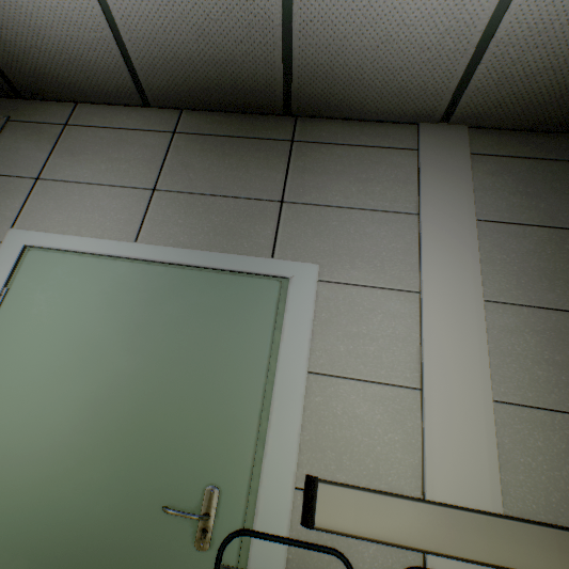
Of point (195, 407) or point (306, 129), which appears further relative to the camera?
point (306, 129)

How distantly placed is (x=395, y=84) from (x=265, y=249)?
1232mm

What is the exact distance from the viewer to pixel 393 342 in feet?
5.64

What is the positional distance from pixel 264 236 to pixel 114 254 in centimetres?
86

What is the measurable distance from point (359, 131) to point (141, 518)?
2418 mm

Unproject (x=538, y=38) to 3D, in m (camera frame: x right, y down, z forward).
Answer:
(1.23, -1.20, 1.75)

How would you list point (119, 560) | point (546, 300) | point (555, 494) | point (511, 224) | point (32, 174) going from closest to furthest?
1. point (119, 560)
2. point (555, 494)
3. point (546, 300)
4. point (511, 224)
5. point (32, 174)

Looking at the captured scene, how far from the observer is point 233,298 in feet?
5.84

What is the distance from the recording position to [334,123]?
2303 millimetres

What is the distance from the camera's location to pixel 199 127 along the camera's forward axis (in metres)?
2.31

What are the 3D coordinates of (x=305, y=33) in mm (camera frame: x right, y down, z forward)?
(107, -1340, 1826)

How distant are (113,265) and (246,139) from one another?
1180 mm

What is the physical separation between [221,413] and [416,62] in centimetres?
210

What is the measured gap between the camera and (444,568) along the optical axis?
4.41ft

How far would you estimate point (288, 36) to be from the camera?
186cm

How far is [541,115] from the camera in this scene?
83.6 inches

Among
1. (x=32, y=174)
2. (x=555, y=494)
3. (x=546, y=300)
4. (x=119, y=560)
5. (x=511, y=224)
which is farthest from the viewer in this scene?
(x=32, y=174)

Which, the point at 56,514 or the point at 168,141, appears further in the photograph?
the point at 168,141

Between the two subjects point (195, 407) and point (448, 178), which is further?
point (448, 178)

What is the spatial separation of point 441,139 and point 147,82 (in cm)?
192

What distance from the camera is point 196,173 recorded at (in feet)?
7.05

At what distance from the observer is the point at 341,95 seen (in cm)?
213

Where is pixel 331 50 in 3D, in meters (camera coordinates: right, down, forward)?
(0.25, -1.29, 1.89)
